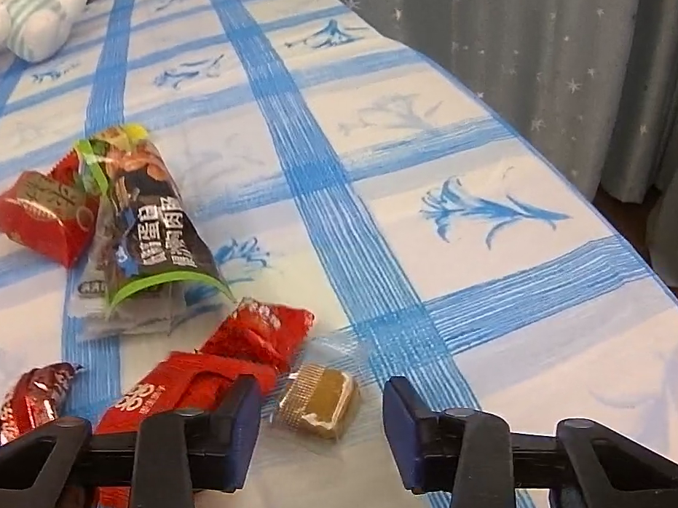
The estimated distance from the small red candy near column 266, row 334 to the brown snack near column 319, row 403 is 3.2 cm.
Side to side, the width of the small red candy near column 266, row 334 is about 2.9 cm.
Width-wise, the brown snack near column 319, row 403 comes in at 2.3 cm.
